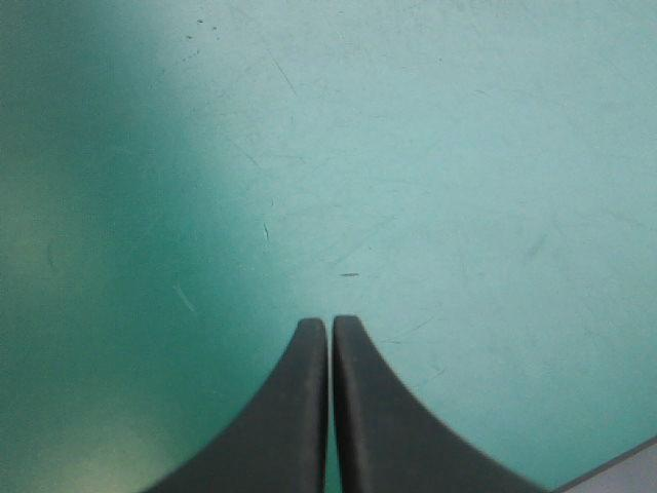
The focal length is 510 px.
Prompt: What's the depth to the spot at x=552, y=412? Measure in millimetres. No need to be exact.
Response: around 242 mm

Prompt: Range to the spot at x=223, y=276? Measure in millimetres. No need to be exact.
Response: around 268 mm

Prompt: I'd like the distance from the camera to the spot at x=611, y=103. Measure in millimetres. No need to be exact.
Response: around 299 mm

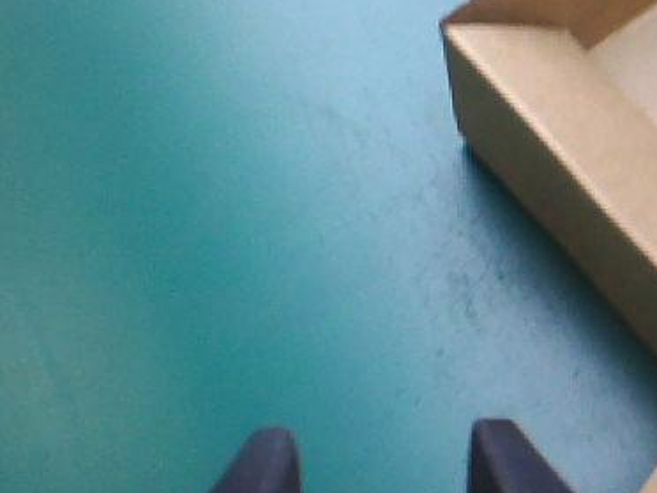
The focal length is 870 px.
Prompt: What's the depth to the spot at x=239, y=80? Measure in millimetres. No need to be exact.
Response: around 556 mm

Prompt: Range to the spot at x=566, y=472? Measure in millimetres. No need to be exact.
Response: around 411 mm

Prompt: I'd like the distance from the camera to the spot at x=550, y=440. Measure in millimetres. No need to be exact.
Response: around 418 mm

